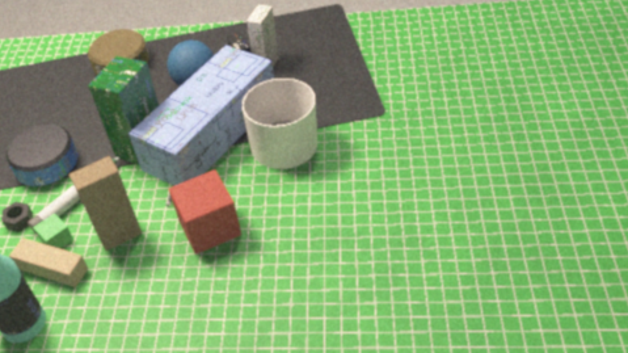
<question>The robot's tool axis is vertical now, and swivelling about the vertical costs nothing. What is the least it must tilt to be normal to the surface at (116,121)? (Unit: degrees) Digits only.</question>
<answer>90</answer>
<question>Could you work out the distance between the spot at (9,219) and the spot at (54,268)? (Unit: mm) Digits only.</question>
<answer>113</answer>
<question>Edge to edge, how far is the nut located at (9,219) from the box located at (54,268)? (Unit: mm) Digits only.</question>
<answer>36</answer>
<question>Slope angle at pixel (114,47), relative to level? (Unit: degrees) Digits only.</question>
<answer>0</answer>
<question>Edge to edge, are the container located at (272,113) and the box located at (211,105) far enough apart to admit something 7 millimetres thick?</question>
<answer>yes</answer>
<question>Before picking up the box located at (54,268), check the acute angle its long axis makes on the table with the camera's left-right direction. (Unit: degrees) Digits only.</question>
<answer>20</answer>
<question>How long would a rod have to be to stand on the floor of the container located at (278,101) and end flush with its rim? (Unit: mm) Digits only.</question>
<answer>66</answer>
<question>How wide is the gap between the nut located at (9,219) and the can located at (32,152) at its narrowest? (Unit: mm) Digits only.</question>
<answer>36</answer>
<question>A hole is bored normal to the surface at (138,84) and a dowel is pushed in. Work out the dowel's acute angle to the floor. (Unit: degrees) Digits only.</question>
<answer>1</answer>
